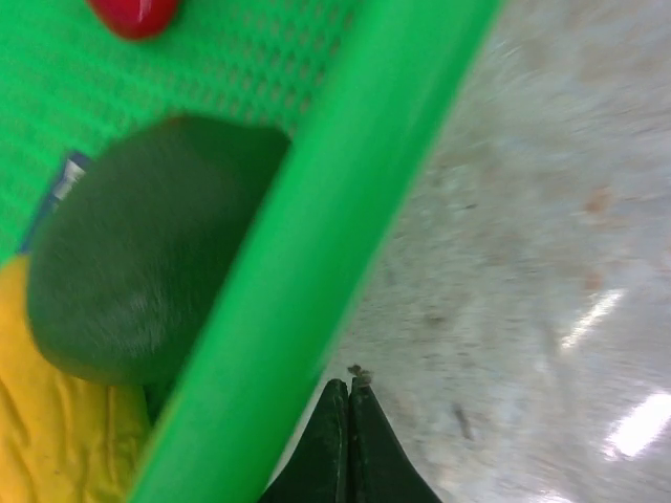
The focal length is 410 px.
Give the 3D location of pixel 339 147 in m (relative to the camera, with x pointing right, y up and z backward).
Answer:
(0.000, 0.018, -0.070)

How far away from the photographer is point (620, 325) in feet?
0.414

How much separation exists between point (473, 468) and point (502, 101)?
0.123 metres

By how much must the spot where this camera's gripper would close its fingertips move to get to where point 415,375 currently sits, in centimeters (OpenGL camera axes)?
(2.4, -0.7, -4.4)

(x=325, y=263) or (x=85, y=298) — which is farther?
(x=85, y=298)

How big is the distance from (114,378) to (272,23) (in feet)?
0.450

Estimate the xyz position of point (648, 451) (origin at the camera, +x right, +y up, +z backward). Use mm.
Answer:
(93, -60, -122)

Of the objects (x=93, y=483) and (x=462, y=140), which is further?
(x=462, y=140)

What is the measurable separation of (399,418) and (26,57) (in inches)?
8.85

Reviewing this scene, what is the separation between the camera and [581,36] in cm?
13.5

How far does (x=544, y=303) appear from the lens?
0.432 feet

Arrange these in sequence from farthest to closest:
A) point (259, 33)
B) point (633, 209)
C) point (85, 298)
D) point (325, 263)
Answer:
point (259, 33) > point (633, 209) > point (85, 298) > point (325, 263)

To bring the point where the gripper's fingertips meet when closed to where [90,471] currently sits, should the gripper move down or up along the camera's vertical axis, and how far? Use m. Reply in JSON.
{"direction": "down", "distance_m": 0.027}

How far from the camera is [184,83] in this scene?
16.5cm

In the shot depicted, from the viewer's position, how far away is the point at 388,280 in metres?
0.144

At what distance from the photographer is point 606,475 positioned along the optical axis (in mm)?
124

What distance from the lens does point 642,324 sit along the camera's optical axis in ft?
0.409

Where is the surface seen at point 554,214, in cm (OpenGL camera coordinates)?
(7.0, 1.2, -13.3)

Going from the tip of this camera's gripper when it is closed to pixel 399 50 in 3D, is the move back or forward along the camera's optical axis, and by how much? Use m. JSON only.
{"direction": "back", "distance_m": 0.026}

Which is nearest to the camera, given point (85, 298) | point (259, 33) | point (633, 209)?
point (85, 298)

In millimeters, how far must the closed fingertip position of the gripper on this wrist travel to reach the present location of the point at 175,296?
50

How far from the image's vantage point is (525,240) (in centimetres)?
13.4

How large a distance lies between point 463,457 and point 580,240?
8.0 centimetres

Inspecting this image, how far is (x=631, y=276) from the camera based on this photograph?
0.126 metres

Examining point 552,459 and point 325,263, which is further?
point 552,459

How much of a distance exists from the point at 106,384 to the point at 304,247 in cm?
7.9

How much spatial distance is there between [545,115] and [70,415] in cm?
17.4
